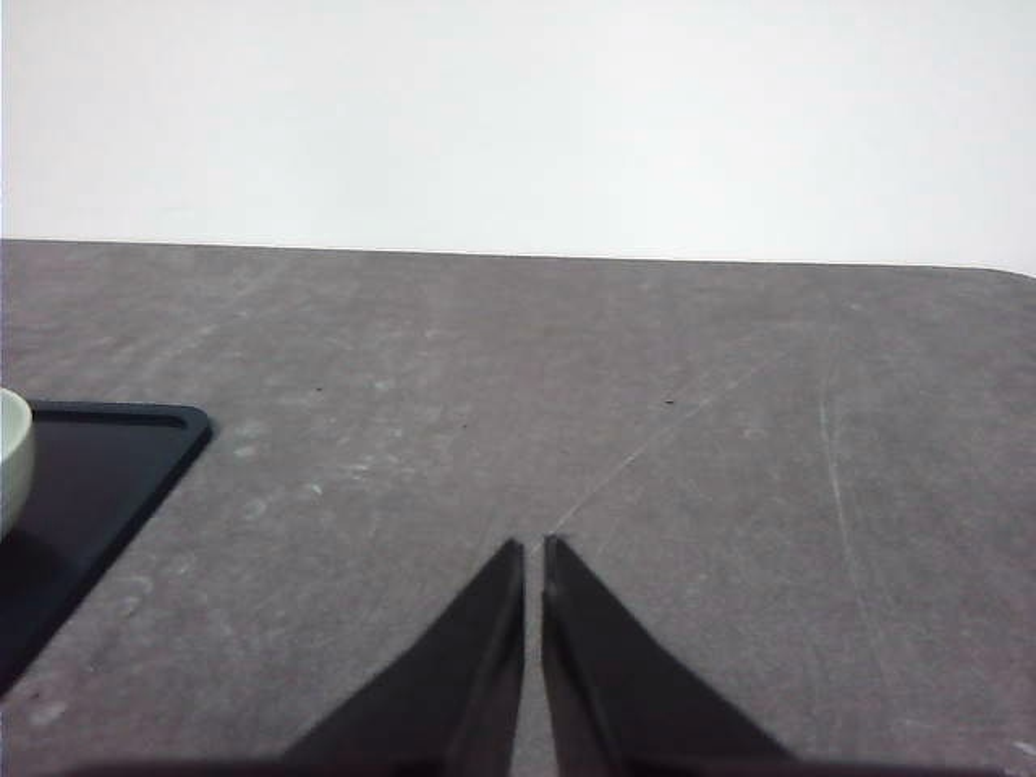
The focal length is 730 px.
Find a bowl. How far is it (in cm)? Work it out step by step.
Location: (16, 413)
Endpoints: (17, 395), (17, 518)
Apparent size = 518 - 395 = 123 px
Physical size ~ 5.6 cm
Distance from the camera = focal length * physical size / apparent size = 730 * 5.6 / 123 = 33.2 cm
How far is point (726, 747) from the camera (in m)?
0.07
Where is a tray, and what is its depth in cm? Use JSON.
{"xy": [109, 460], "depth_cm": 39.1}
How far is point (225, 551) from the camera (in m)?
0.34
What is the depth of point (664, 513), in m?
0.36
